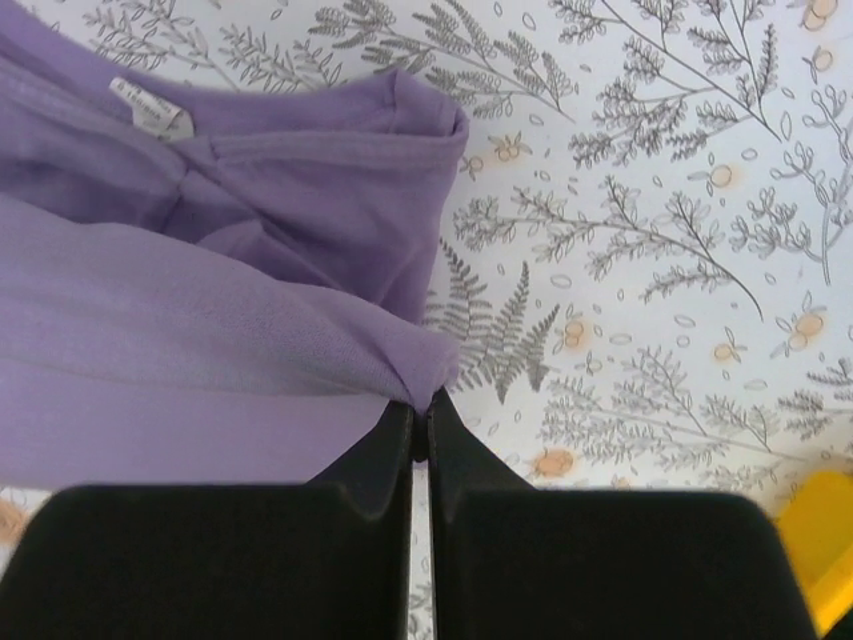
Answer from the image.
If this photo were rotated 90 degrees counterclockwise, would the purple cloth located at (161, 360) end up nearer the top or bottom?
=> bottom
If this photo were rotated 180 degrees, which side would the purple cloth located at (161, 360) be on, left or right?
=> right
